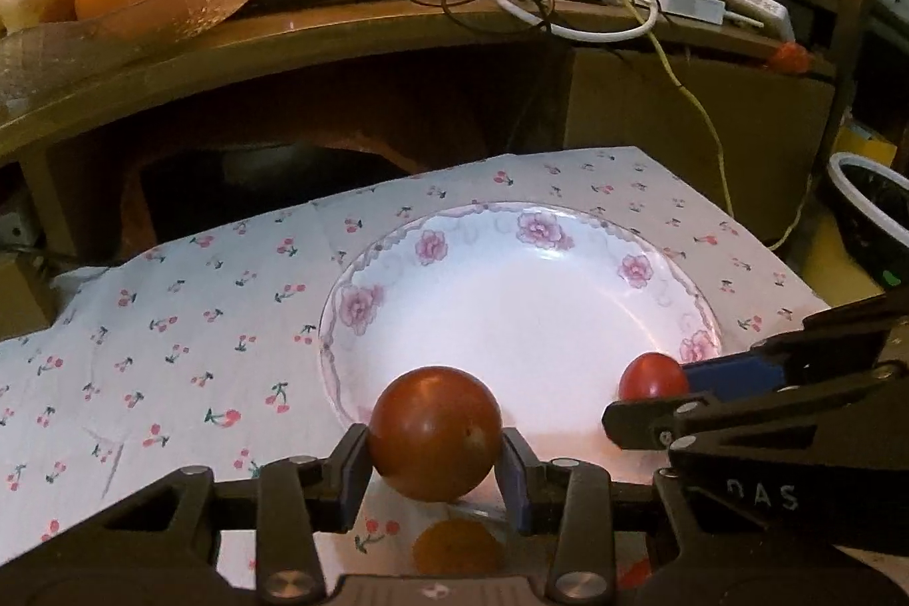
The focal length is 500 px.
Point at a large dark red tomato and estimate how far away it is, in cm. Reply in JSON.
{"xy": [434, 432], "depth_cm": 12.6}
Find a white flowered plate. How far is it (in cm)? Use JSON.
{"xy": [497, 232], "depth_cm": 27.4}
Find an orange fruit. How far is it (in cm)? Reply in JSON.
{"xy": [457, 547], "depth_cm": 15.5}
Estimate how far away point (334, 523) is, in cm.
10.2
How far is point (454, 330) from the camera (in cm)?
24.3
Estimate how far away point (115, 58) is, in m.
0.212
